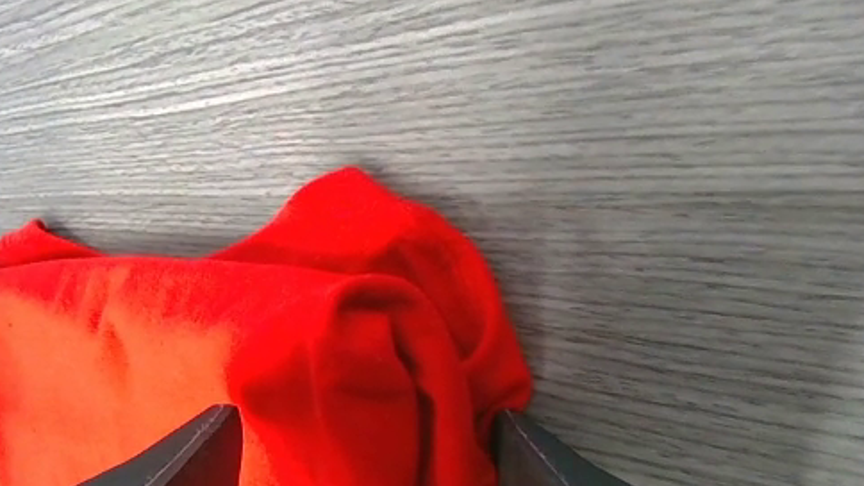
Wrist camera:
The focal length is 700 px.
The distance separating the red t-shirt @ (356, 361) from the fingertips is 0.8 inches.
